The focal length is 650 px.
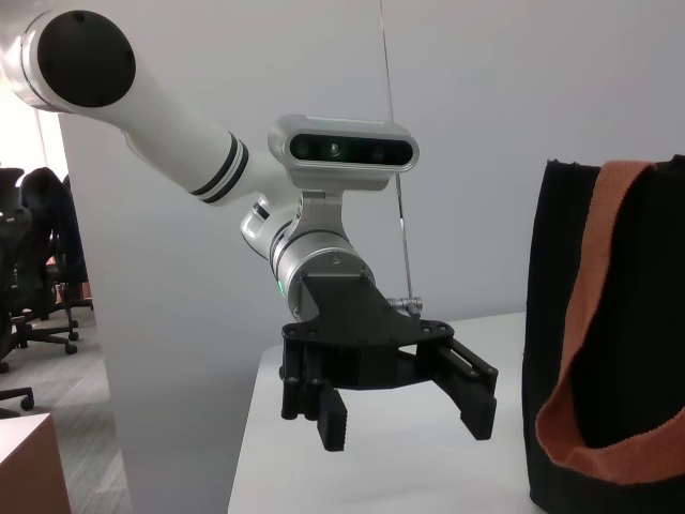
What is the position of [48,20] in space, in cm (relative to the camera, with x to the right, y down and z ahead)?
(-17.8, -14.0, 38.6)

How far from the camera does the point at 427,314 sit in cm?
88.5

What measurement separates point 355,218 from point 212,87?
0.804 ft

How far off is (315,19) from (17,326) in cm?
335.1

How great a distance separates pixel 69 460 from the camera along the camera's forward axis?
213.6 cm

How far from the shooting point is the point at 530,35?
0.84 m

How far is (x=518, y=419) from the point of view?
0.59 metres

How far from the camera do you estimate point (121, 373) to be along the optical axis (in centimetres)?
86.3

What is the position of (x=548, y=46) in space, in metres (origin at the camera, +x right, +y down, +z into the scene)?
(0.255, -0.273, 0.840)

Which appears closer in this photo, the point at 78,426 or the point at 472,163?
the point at 472,163

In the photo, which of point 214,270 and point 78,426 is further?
point 78,426

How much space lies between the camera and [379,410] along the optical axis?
0.65m

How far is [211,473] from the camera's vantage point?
898 millimetres

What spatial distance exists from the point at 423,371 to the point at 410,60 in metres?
0.58

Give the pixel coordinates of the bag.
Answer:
[556,320]

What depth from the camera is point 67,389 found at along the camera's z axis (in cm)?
284.7

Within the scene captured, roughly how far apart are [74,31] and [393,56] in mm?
501
